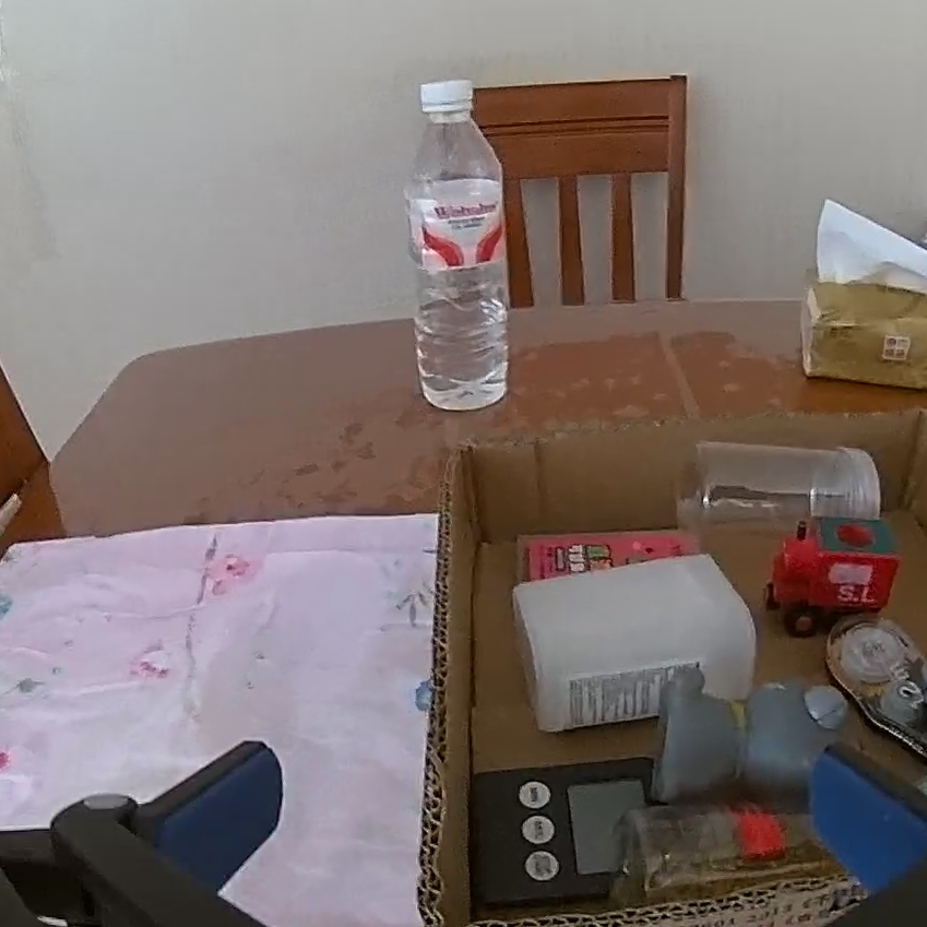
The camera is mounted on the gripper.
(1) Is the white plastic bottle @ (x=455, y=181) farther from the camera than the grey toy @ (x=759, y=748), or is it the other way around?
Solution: the white plastic bottle
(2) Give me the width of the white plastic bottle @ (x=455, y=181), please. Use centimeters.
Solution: 5.9 cm
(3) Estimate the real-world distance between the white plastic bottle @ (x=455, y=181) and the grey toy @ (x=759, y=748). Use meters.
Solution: 0.377 m
